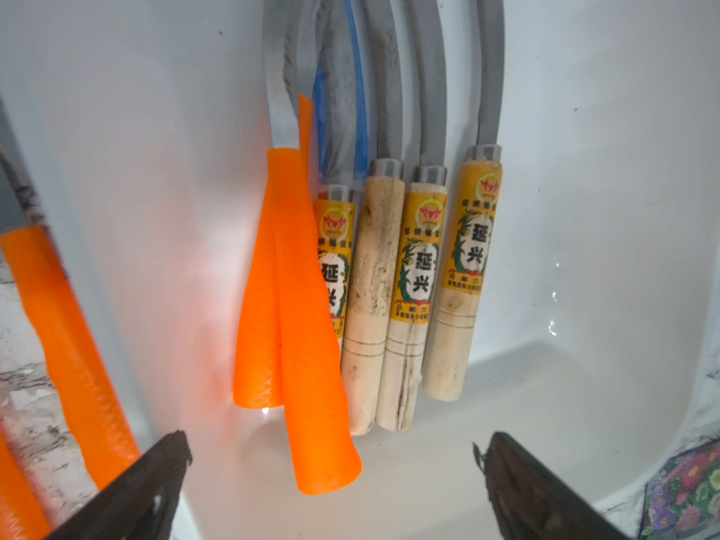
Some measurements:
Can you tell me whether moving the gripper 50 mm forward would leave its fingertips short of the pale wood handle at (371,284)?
Yes.
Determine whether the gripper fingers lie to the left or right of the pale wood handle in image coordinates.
left
